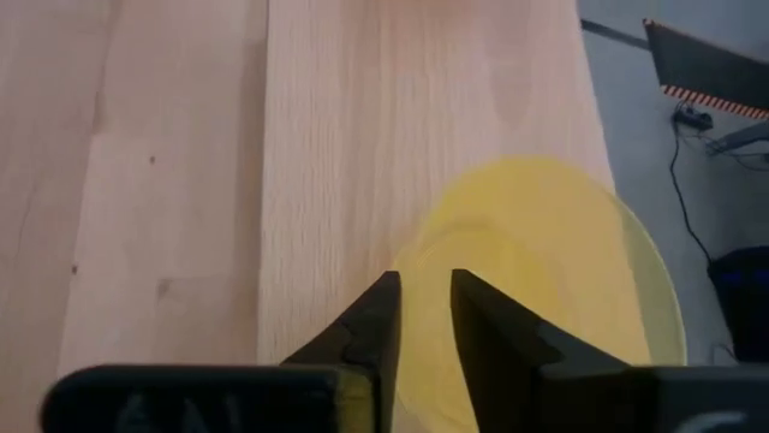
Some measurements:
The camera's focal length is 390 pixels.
**How far is the yellow bowl near column 542, row 283 laterally from where the fingertips are? Answer in a sentence.**
The left/right displacement of the yellow bowl near column 542, row 283 relative to the tool tip is 5.8 centimetres right.

**Along the line the hand is pointing, how far ahead of the fingertips does the yellow bowl near column 542, row 283 lie? Answer in a sentence.**
For the fingertips to be even with the yellow bowl near column 542, row 283, the arm must advance 5.3 centimetres.

